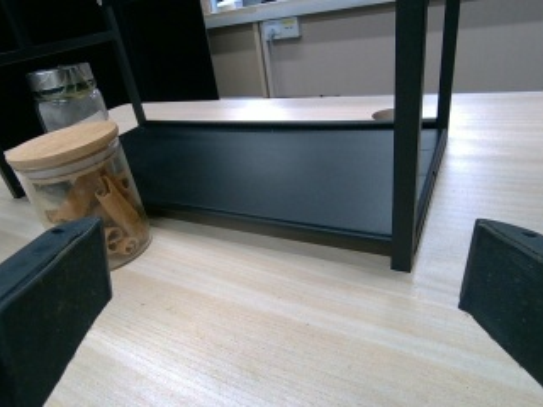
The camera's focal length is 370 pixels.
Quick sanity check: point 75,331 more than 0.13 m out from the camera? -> No.
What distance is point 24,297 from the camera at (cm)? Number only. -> 6.0
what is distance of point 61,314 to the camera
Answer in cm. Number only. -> 7.1
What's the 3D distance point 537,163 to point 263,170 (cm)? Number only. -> 25.6
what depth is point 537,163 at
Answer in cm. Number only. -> 35.0
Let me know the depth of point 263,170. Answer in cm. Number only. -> 40.5
